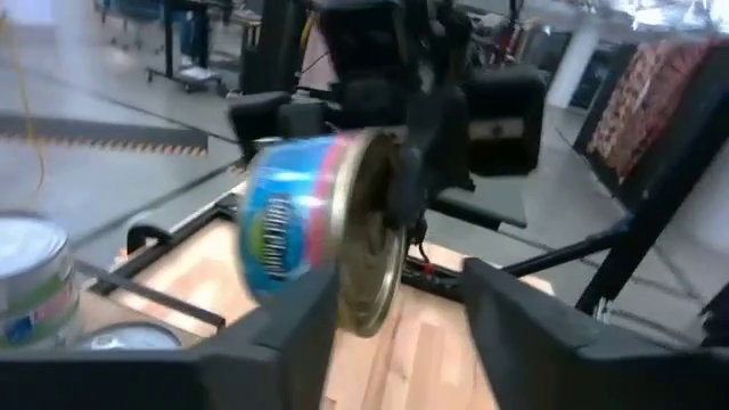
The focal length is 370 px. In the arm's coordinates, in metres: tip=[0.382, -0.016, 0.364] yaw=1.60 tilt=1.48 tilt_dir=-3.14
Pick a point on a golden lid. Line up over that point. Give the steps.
Golden lid: at (370, 262)
Where the gripper would land: below the picture
Gap right in the picture ≈ -0.003 m
Gap up in the picture ≈ 0.035 m
Picture right, in the arm's axes = (cos(yaw), sin(yaw)) = (cos(1.60), sin(1.60)) = (-0.029, 1.000)
Picture up, in the arm's axes = (-sin(yaw), cos(yaw)) = (-1.000, -0.029)
Move = gap right · picture right + gap up · picture up = -0.003 · (-0.029, 1.000) + 0.035 · (-1.000, -0.029) = (-0.035, -0.004) m
New position = tip + move = (0.382, -0.016) + (-0.035, -0.004) = (0.347, -0.020) m
Length of the move = √((-0.035)² + (-0.004)²) = 0.035 m
Lined up before the move (within 0.02 m)? 0.035 ≥ 0.02, so no
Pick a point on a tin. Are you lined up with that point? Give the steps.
Tin: at (308, 228)
Where the gripper would land: below the picture
Gap right in the picture ≈ -0.031 m
Gap up in the picture ≈ 0.017 m
Picture right, in the arm's axes = (cos(yaw), sin(yaw)) = (cos(1.60), sin(1.60)) = (-0.029, 1.000)
Picture up, in the arm's axes = (-sin(yaw), cos(yaw)) = (-1.000, -0.029)
Move = gap right · picture right + gap up · picture up = -0.031 · (-0.029, 1.000) + 0.017 · (-1.000, -0.029) = (-0.016, -0.031) m
New position = tip + move = (0.382, -0.016) + (-0.016, -0.031) = (0.366, -0.047) m
Length of the move = √((-0.016)² + (-0.031)²) = 0.035 m
Lined up (within 0.02 m)? 0.035 ≥ 0.02, so no
